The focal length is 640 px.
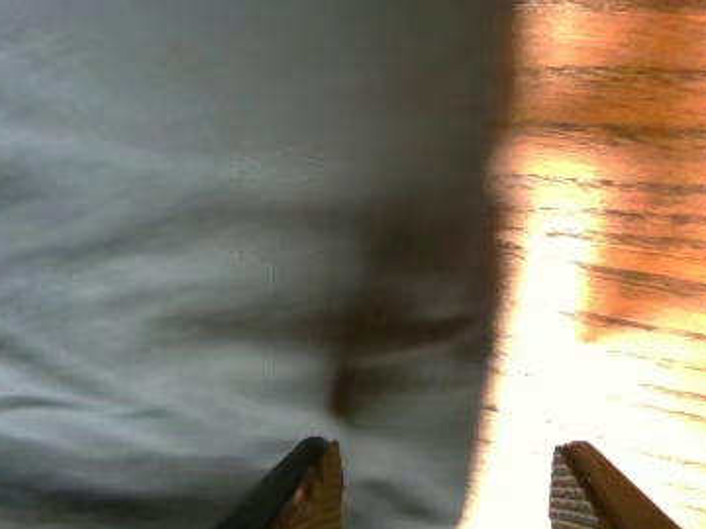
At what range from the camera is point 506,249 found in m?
0.101

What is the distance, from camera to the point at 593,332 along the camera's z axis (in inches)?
4.06

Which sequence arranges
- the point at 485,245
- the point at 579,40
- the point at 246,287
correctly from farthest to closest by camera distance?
the point at 246,287 → the point at 485,245 → the point at 579,40

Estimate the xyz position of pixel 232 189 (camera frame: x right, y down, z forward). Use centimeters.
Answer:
(-2.0, -1.3, 11.2)

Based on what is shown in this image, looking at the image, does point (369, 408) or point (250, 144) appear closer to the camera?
point (250, 144)

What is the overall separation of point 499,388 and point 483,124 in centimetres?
5.0

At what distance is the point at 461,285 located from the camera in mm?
107

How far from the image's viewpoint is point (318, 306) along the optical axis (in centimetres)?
12.0

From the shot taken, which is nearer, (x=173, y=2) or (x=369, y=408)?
(x=173, y=2)

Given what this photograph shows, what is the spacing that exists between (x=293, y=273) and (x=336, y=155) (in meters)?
0.025

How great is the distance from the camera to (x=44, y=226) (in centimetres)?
13.1

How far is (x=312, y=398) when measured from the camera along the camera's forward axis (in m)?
0.132

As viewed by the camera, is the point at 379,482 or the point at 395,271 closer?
the point at 395,271

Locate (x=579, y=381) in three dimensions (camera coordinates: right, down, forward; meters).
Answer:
(0.040, 0.021, 0.109)

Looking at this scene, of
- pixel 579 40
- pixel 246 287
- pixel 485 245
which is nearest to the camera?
pixel 579 40

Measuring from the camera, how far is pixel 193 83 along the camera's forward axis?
0.104 m

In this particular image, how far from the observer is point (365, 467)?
13.8cm

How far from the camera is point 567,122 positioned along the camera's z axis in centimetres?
8.7

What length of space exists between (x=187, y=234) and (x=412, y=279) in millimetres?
42

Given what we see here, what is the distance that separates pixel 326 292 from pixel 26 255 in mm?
64

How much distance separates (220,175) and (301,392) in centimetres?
4.8

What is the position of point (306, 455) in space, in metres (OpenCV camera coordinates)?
(-0.006, 0.025, 0.087)
